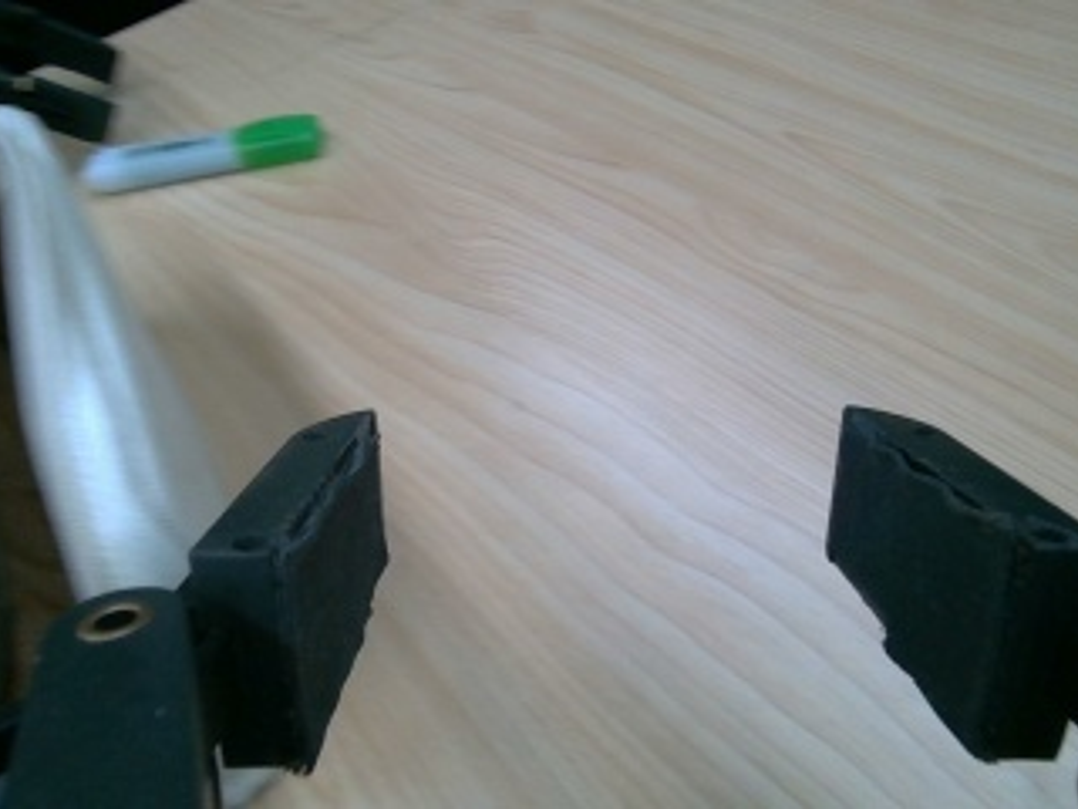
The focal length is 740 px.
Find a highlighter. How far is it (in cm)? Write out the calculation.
Location: (274, 143)
Opposite edges: (81, 176), (320, 133)
Span in pixels = √((320 − 81)² + (176 − 133)²) = 243 px
True span ≈ 12.3 cm
Depth = focal length × true span / span in pixels = 740 × 12.3 / 243 = 37.5 cm
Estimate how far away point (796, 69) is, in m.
0.356
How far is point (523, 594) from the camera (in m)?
0.210
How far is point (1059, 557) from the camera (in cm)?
6.7
